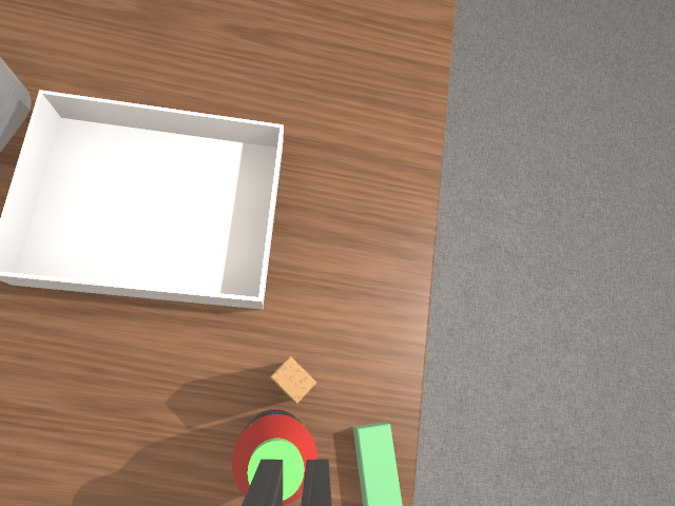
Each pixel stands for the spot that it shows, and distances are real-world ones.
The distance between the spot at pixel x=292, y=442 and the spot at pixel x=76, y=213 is 262 millimetres.
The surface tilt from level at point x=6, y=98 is 90 degrees.
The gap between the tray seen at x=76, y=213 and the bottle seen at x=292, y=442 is 79 millimetres.
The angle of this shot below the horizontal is 72 degrees.
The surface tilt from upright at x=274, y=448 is 90 degrees.
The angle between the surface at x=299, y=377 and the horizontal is 0 degrees.
